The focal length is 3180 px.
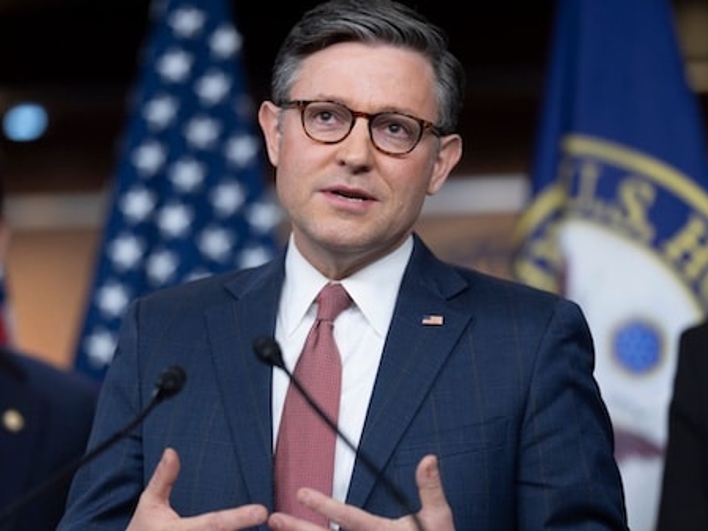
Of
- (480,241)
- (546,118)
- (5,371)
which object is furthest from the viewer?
(480,241)

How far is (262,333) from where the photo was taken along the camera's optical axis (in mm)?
4089

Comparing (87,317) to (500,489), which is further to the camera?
(87,317)

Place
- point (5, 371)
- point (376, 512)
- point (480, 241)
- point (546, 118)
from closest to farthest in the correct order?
1. point (376, 512)
2. point (5, 371)
3. point (546, 118)
4. point (480, 241)

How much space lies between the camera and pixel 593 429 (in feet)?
12.7

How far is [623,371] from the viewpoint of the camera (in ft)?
23.7

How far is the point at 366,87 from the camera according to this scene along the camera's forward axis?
402 cm

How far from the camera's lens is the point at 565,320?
399 cm

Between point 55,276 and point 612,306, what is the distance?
10.5 feet

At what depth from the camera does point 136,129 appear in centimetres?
827

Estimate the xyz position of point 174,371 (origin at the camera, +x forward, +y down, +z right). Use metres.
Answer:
(3.57, 0.12, -0.20)

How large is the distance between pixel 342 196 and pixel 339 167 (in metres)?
0.04

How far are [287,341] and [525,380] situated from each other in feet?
1.23

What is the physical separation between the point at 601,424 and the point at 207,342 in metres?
0.56

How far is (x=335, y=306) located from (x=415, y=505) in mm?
425

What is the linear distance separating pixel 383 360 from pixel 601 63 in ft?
12.2

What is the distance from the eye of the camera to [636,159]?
294 inches

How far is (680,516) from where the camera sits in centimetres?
508

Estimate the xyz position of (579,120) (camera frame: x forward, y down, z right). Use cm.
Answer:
(753, -34, 53)

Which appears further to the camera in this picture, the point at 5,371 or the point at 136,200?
the point at 136,200

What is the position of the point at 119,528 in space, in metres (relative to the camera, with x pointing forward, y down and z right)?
(3.90, 0.32, -0.29)

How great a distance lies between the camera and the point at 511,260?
7.35m

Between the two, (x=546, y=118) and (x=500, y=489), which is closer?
(x=500, y=489)
